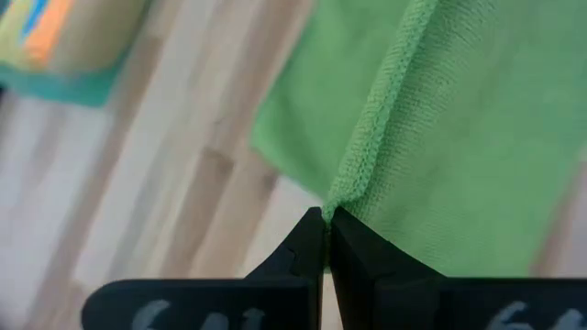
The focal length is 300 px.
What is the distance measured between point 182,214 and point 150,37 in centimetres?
18.7

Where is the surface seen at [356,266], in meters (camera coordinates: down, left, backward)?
(0.023, -0.014, -0.069)

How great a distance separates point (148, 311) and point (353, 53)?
233 mm

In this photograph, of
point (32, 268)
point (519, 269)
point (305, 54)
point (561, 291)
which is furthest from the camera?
point (32, 268)

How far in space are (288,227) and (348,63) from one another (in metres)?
0.138

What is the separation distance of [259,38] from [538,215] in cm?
24.7

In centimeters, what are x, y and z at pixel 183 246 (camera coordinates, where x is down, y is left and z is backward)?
(6.9, 10.0, -26.4)

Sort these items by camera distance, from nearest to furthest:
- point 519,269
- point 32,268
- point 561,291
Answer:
1. point 561,291
2. point 519,269
3. point 32,268

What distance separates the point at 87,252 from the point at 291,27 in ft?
0.976

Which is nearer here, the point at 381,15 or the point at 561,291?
the point at 561,291

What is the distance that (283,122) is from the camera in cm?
24.5

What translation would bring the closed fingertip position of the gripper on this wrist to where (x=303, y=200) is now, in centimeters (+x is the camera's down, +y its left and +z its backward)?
(0.6, 0.5, -12.4)

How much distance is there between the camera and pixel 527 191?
0.608 feet

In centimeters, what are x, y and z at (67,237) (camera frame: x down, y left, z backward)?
(7.4, 24.2, -31.1)

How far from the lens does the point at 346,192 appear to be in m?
0.107

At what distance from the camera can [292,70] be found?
248 millimetres

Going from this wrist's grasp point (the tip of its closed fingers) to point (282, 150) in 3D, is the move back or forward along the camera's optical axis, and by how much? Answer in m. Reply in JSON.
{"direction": "forward", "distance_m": 0.133}

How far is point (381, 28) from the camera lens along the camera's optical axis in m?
0.228

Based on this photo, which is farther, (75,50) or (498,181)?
(75,50)

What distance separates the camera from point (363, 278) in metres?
0.064

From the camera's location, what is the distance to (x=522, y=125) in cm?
18.7

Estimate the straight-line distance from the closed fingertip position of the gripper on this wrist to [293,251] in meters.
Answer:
0.041

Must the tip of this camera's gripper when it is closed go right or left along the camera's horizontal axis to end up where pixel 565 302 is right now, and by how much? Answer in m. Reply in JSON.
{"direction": "right", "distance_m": 0.022}

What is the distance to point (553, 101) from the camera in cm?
18.4

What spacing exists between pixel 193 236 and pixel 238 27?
193mm

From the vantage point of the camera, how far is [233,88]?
0.872 feet
